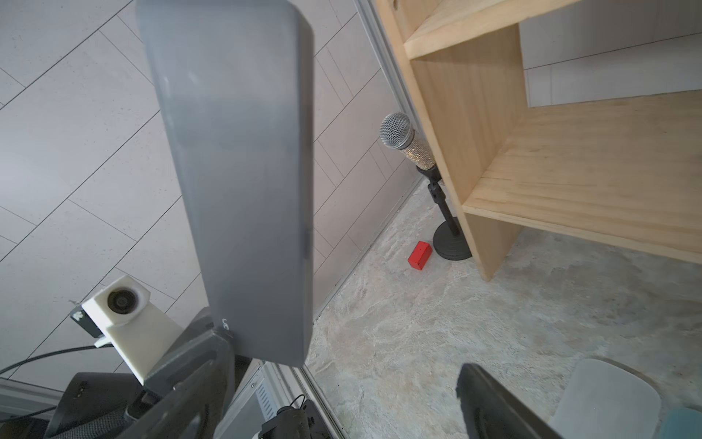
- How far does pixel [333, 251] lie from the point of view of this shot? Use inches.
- Approximately 30.5 inches.
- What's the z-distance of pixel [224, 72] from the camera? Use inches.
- 4.1 inches from the camera.
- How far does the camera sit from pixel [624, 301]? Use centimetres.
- 36.4 centimetres, roughly.
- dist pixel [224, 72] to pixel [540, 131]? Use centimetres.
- About 42.4 centimetres apart.
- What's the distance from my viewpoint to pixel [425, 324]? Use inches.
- Around 20.3 inches.
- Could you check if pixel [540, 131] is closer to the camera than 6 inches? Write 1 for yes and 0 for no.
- 0
